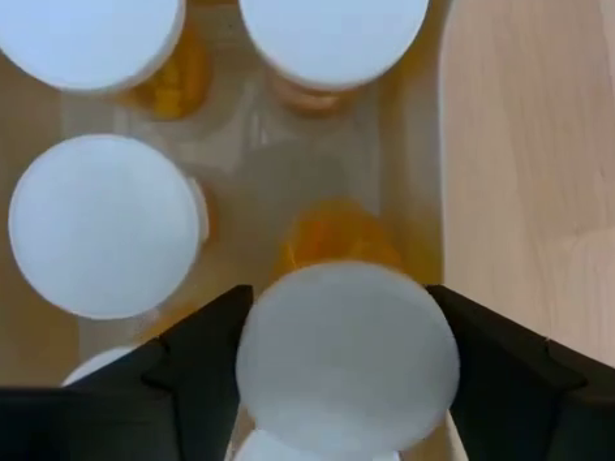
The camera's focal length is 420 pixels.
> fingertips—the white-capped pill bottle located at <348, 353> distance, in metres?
0.033 metres
